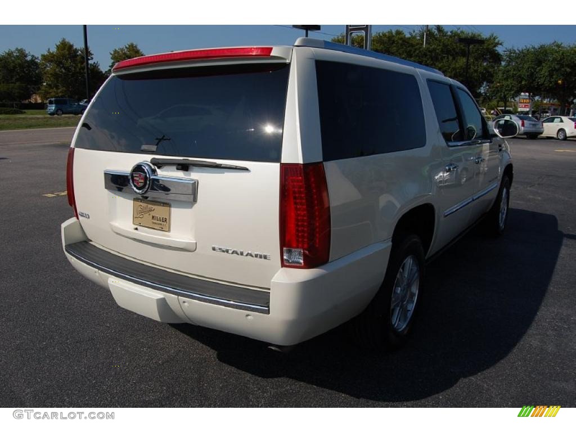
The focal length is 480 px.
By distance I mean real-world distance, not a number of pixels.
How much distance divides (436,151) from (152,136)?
6.88ft

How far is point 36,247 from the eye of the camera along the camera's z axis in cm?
539

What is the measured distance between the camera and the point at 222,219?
2.46 m

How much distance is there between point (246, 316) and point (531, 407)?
1694 millimetres

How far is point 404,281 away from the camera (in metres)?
3.27

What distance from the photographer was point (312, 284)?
2.30 meters

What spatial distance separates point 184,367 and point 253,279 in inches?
38.8

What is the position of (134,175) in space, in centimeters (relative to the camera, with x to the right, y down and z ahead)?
(-86, -23, 271)

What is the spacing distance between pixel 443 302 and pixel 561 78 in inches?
1656

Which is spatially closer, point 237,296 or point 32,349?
point 237,296

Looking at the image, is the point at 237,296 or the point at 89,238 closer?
the point at 237,296

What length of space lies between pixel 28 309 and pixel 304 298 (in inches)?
103

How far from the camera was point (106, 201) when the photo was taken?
298 centimetres

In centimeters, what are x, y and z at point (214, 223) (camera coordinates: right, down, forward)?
(-38, 4, 248)

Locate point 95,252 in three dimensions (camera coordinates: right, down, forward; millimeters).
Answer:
(-1251, 236, 3143)

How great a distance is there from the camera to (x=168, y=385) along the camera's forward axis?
2.84 meters

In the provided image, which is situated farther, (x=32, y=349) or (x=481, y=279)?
(x=481, y=279)

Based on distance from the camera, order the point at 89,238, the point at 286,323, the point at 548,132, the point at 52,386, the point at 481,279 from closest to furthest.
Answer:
the point at 286,323 < the point at 52,386 < the point at 89,238 < the point at 481,279 < the point at 548,132

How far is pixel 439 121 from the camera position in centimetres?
384

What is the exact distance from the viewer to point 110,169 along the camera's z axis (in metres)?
2.89

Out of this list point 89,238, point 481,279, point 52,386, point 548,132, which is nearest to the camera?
point 52,386

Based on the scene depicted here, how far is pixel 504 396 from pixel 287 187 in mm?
1775

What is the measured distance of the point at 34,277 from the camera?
4469mm
